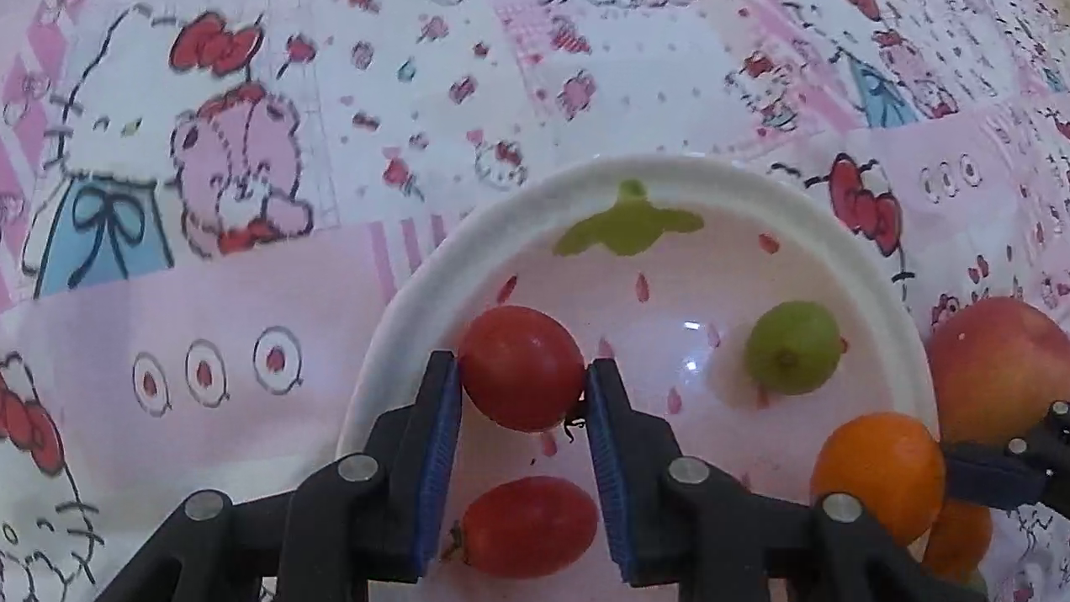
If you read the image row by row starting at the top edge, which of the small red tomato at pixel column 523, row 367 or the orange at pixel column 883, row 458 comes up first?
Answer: the small red tomato
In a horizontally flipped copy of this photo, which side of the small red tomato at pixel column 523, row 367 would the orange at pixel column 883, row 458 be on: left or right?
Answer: left
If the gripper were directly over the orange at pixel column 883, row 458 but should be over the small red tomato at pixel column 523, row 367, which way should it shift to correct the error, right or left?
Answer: left
